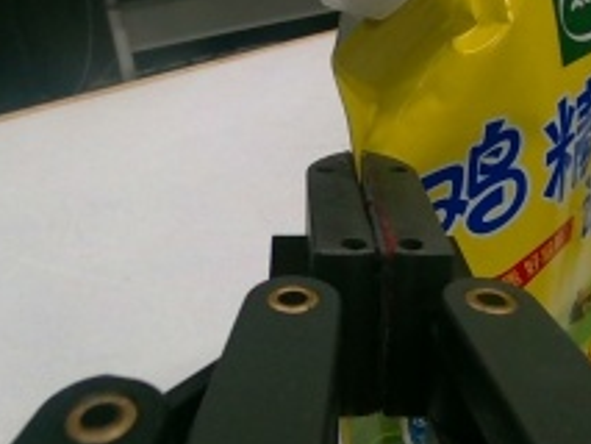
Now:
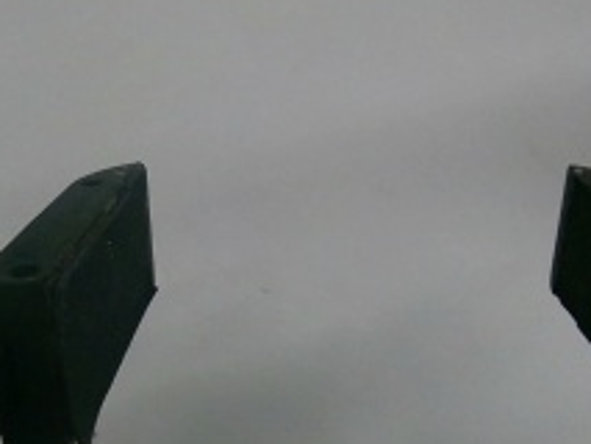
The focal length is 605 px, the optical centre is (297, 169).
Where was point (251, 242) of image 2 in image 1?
hidden
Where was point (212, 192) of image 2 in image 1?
hidden
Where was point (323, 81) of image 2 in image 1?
hidden
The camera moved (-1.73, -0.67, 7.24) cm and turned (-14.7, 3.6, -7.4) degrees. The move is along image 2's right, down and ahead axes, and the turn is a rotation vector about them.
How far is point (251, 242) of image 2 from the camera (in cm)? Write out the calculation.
Match in image 1: hidden, so can't triangulate
Depth ~ 18.8 cm
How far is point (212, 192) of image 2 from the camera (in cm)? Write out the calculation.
Match in image 1: hidden, so can't triangulate
Depth ~ 20.1 cm
